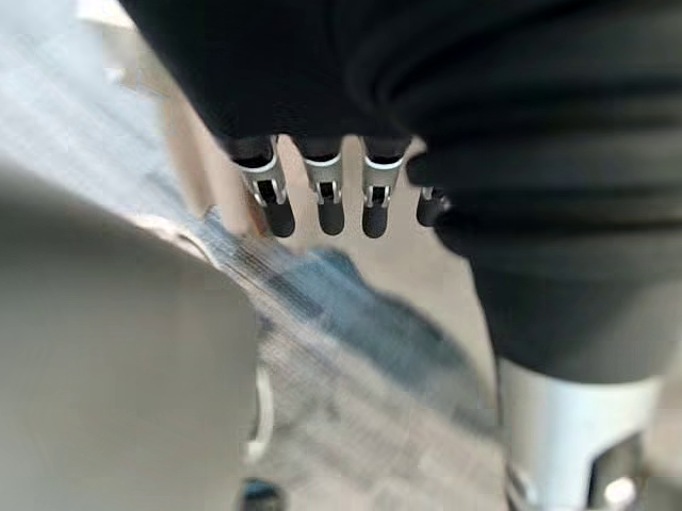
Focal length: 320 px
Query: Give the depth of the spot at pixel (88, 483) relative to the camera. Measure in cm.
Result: 10.8 cm
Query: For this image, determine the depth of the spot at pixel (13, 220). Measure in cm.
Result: 10.6 cm
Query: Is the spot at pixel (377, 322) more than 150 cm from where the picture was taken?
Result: No
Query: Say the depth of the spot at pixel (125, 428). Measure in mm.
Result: 122 mm
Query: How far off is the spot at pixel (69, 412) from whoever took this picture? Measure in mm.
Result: 107 mm
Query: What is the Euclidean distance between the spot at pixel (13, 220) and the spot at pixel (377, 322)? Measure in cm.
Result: 56.0 cm
